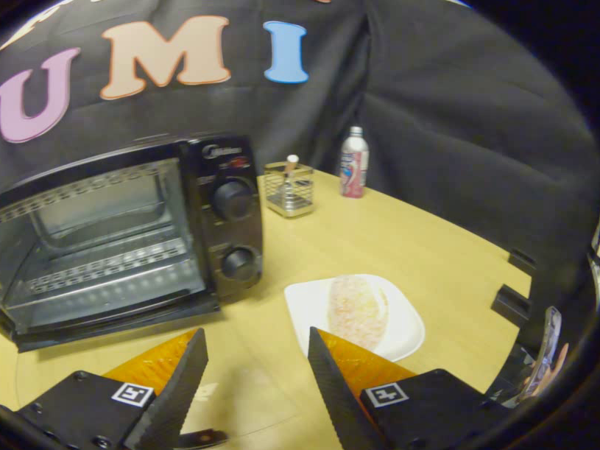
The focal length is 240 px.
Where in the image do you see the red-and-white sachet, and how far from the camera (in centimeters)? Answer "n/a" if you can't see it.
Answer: n/a
Is the food more remote from the camera than the surface at (409,220)? Answer "n/a" if you can't see it.
Answer: Nope.
Do you have the counter in sight?
Answer: Yep.
